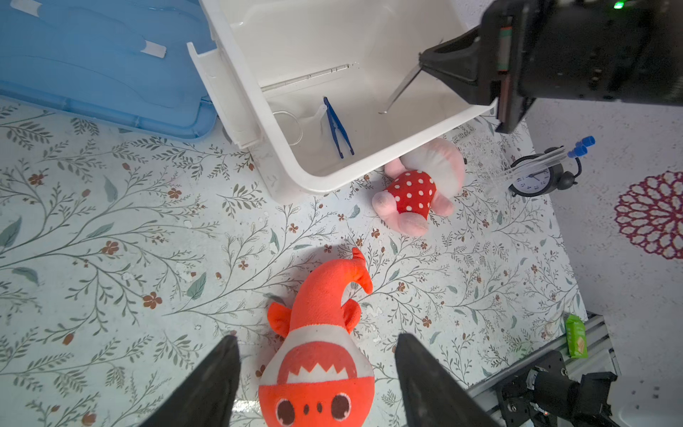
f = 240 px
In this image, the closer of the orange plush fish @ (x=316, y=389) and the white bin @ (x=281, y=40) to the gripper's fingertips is the orange plush fish.
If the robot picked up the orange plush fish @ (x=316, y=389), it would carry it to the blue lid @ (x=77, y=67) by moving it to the left in the frame.
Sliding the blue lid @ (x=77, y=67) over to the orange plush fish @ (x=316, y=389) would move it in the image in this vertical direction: down.
